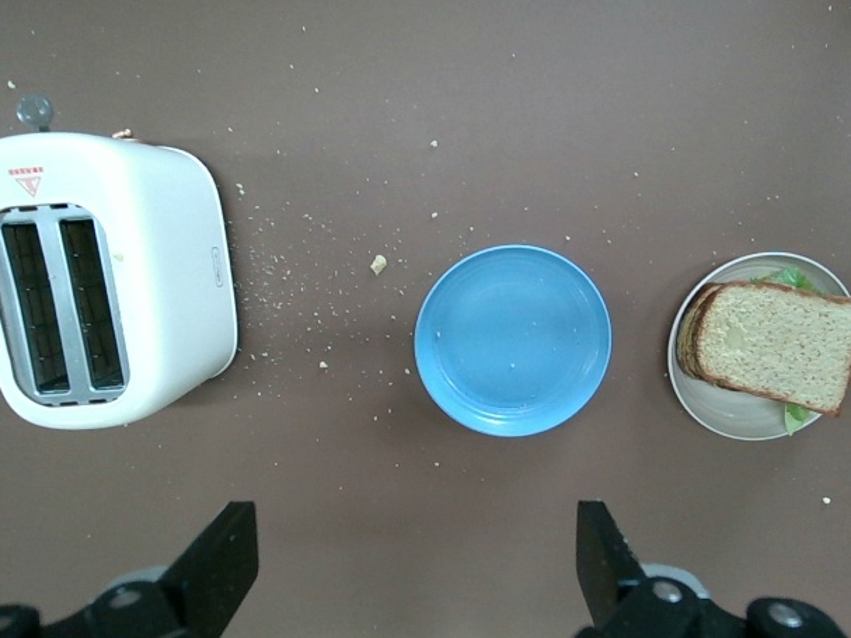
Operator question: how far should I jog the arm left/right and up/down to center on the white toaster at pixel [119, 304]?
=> Left 23.2 centimetres, then up 4.4 centimetres
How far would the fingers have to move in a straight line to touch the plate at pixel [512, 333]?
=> 40.4 centimetres
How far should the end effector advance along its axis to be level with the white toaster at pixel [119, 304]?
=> 23.1 centimetres
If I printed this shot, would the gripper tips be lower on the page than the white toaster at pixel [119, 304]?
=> Yes
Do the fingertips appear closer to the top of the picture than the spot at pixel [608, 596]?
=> Yes
